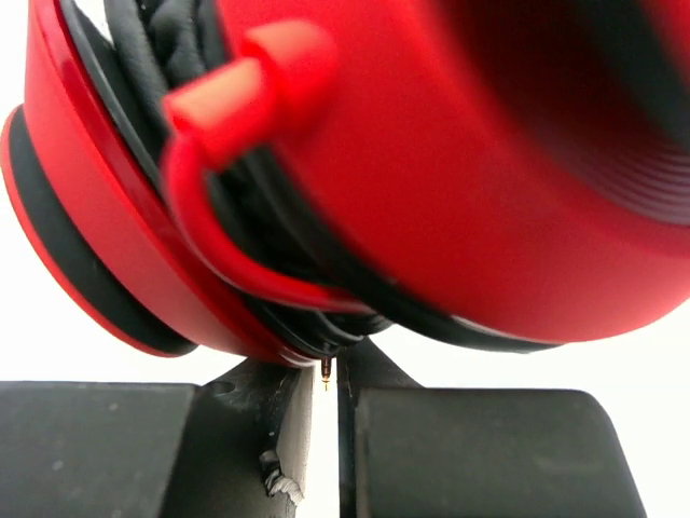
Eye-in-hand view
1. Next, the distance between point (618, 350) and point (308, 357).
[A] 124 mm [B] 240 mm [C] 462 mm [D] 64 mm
C
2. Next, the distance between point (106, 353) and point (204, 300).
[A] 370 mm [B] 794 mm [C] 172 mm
A
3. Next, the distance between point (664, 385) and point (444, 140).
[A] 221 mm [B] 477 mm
B
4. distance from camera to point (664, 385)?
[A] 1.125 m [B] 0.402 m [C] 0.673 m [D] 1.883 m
B
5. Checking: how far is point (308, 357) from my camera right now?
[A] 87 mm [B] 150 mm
A
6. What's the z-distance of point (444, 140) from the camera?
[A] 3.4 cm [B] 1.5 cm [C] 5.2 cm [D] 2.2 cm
C
